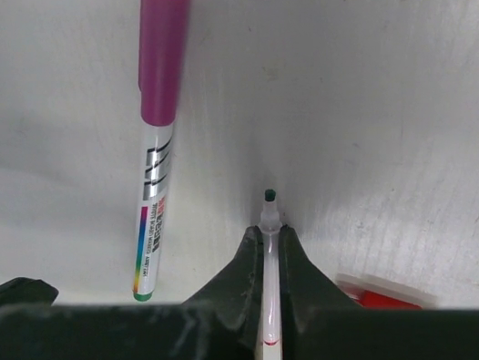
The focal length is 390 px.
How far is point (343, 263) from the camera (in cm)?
15.2
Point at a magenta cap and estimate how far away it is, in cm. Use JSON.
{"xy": [165, 3], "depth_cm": 10.1}
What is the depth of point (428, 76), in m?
0.105
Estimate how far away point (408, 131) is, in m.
0.115
